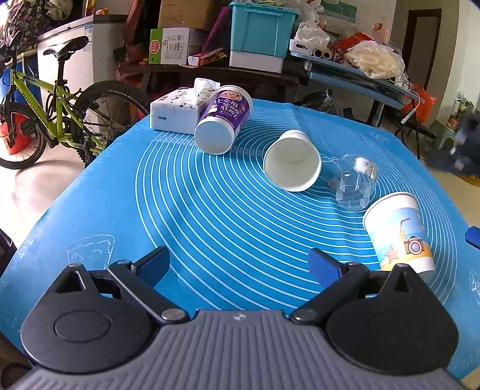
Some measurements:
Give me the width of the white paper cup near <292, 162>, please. 0.065 m
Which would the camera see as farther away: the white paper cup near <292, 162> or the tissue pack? The tissue pack
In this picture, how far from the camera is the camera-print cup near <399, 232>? 0.160 m
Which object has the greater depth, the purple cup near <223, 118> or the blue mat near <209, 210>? The purple cup
